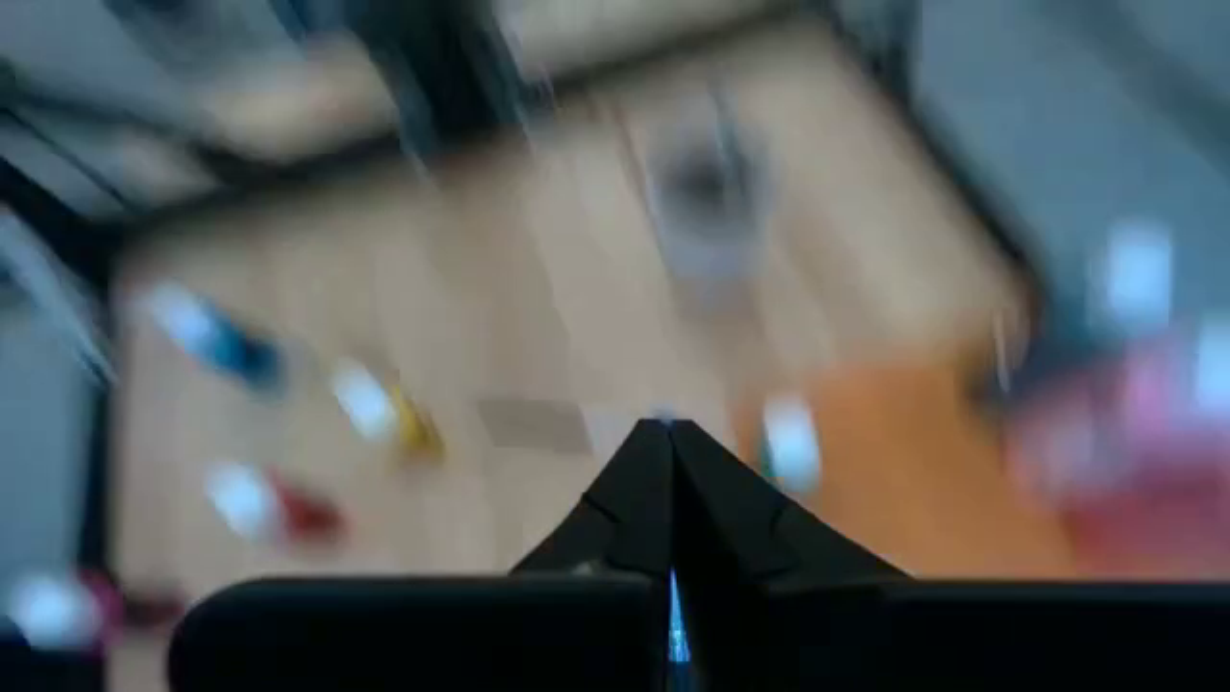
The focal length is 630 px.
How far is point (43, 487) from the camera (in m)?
0.491
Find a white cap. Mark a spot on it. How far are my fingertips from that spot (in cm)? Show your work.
Where the fingertips would meet: at (672, 447), depth: about 10.9 cm
White cap: at (792, 441), depth: about 33.7 cm
Ahead = object depth - fingertip depth = 33.7 - 10.9 = 22.8 cm
Right of the fingertips: about 8.7 cm
Down from the fingertips: about 3.6 cm
Straight-line distance = sqrt(ahead^2 + right^2 + down^2) = sqrt(22.8^2 + 8.7^2 + 3.6^2) = 24.7 cm
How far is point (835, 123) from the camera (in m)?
0.552
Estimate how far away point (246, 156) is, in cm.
59.3
